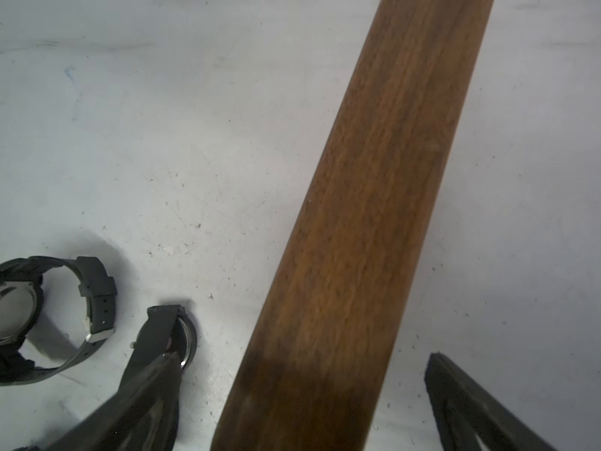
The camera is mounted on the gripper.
Q: Does the smaller watch near (187, 339) lie beyond 10 cm of the camera? True or false?
A: True.
Q: What's the camera's distance to the point at (272, 292)?
A: 9.3 cm.
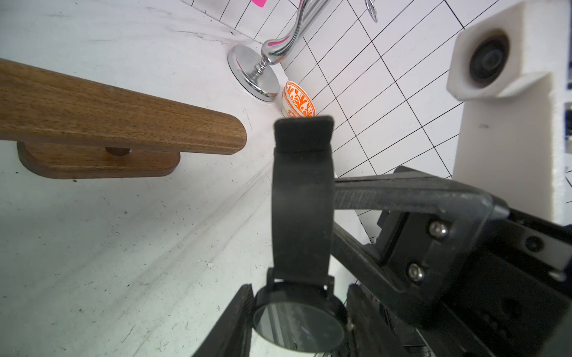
Q: Does the watch near (301, 216) lie beyond 14 cm of the camera? True or false?
A: False.
Q: What's the camera's distance to the point at (513, 244)?
A: 8.3 cm.
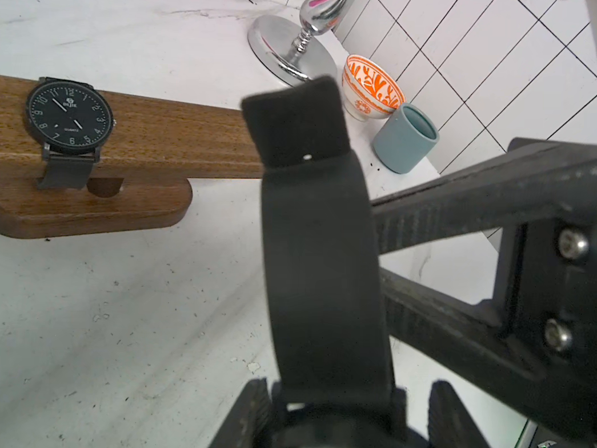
Q: Does the watch near (321, 263) lie beyond 10 cm of the camera? True or false?
A: False.
Q: What's the camera's distance to the point at (159, 290)?
A: 28.9 cm.
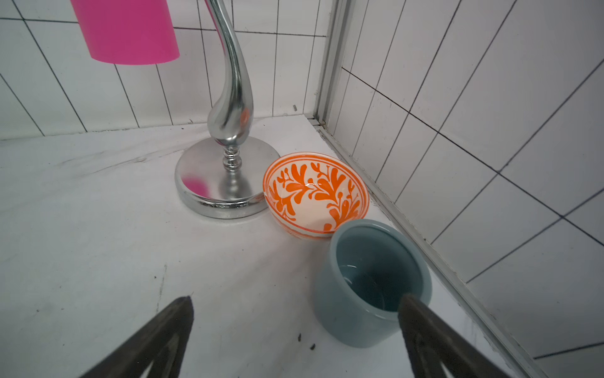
Q: Does the point at (306, 332) lie beyond 40 cm of the camera? True or false?
A: False.
Q: What's the camera's distance to the orange-patterned bowl near (314, 193)?
A: 28.0 cm.
